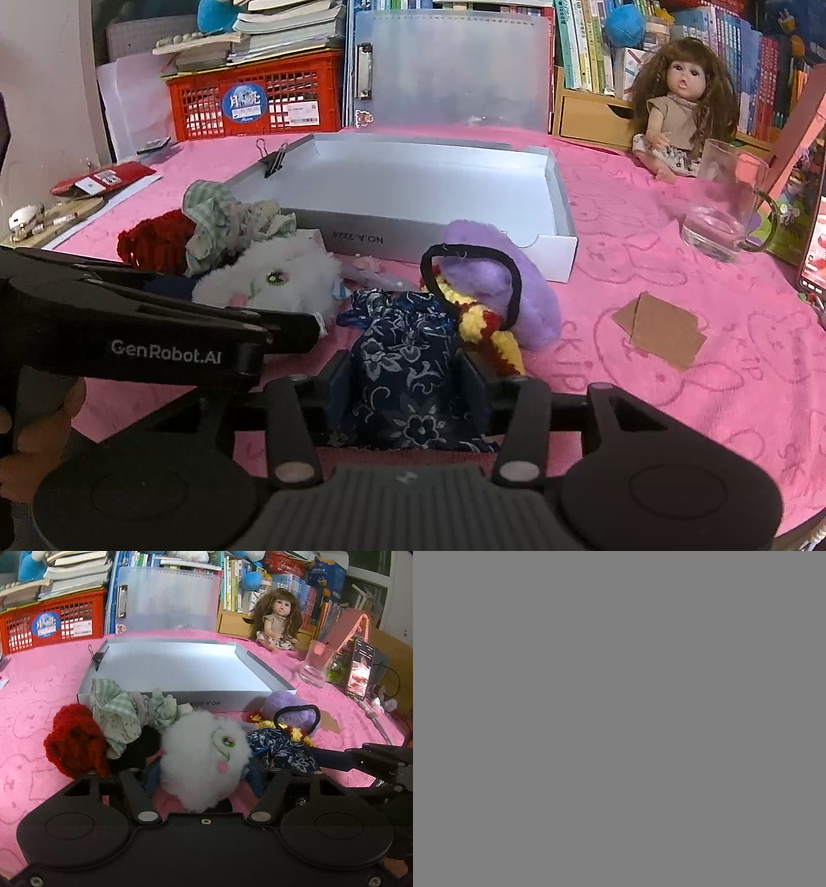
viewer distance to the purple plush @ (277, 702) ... 21 centimeters.
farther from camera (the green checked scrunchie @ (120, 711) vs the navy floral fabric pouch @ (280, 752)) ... The navy floral fabric pouch.
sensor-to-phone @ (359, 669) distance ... 39 centimeters.
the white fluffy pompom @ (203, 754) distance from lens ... 13 centimeters.
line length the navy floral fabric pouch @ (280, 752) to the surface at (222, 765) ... 7 centimeters.
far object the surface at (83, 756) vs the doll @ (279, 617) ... The doll @ (279, 617).
